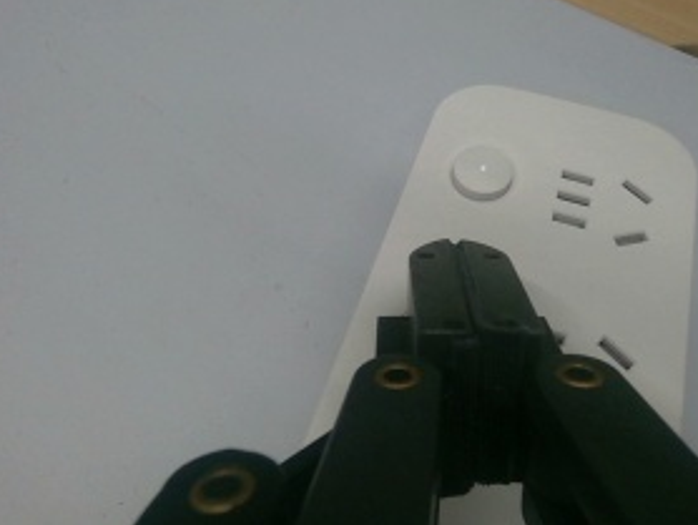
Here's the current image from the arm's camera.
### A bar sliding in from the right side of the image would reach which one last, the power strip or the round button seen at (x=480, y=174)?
The round button

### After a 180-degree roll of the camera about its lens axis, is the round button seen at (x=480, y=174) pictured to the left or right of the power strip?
Right

